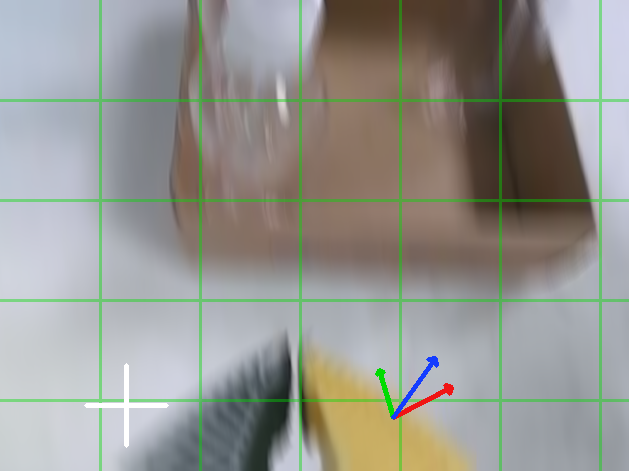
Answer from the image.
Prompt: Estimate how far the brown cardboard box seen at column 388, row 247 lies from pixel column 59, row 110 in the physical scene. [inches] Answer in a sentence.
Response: Pixel column 59, row 110 and the brown cardboard box seen at column 388, row 247 sit about 6.2 inches from each other.

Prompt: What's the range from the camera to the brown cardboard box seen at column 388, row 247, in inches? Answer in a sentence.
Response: The brown cardboard box seen at column 388, row 247 sits 8.1 inches from the camera.

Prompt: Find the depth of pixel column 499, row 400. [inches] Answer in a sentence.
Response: Looking through the camera, pixel column 499, row 400 is about 9.0 inches away.

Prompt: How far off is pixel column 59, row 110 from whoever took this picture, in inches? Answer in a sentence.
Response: Pixel column 59, row 110 appears at a camera distance of 9.8 inches.

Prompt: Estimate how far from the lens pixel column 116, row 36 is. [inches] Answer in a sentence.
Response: Measured from the camera, pixel column 116, row 36 is 10.6 inches away.

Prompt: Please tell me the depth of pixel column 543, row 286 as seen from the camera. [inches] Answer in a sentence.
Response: The camera is separated from pixel column 543, row 286 by 10.1 inches.

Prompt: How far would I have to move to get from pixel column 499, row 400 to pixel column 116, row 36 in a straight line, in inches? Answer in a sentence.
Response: Measured in 3D, the distance from pixel column 499, row 400 to pixel column 116, row 36 is 9.6 inches.

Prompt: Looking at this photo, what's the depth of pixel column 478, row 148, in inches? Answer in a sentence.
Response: In camera coordinates, pixel column 478, row 148 has a depth of 10.6 inches.

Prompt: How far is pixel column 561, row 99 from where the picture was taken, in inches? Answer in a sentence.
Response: Looking through the camera, pixel column 561, row 99 is about 8.9 inches away.

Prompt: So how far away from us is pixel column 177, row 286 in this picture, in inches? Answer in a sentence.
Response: Relative to the camera, pixel column 177, row 286 sits at a depth of 8.7 inches.

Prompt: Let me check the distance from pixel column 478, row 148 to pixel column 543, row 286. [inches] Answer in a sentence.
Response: Going straight from pixel column 478, row 148 to pixel column 543, row 286 covers 2.9 inches.

